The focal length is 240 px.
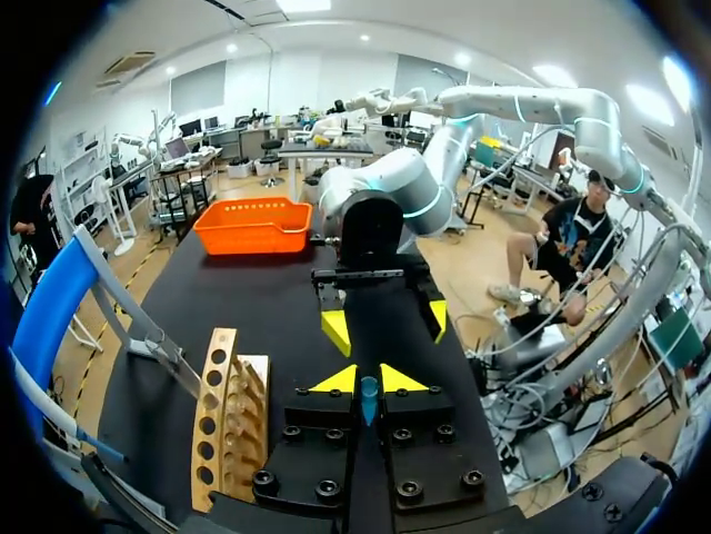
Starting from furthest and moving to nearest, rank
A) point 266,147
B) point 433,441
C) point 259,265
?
point 266,147 → point 259,265 → point 433,441

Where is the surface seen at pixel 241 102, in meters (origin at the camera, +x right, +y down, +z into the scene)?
(-2.673, -3.738, 3.440)

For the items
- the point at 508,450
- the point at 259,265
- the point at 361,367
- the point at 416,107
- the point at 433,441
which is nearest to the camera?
the point at 433,441

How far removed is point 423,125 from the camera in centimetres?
413.1

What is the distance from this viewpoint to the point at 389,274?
27.5cm

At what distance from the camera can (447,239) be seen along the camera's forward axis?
220.9cm

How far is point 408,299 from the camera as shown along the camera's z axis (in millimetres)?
471

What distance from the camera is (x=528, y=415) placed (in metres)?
0.807

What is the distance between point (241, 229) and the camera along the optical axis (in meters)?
0.469

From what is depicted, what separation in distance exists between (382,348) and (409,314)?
3.77 inches

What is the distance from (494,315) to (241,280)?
1.596m

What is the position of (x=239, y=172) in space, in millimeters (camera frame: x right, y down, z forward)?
(-2009, -1659, 3051)

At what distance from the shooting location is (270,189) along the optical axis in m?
2.758

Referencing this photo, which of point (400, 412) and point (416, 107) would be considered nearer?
point (400, 412)

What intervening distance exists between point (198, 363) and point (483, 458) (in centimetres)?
47.4

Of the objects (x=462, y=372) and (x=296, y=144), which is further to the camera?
(x=296, y=144)

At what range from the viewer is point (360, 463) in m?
0.237

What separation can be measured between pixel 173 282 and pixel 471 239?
2.471 metres

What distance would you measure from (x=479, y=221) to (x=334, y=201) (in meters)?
2.831

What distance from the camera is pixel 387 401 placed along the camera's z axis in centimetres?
7.8

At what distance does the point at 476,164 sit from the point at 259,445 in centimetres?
261.6

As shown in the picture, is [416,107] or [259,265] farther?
[416,107]

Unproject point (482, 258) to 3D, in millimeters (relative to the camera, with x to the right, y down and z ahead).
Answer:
(1102, -190, 2064)
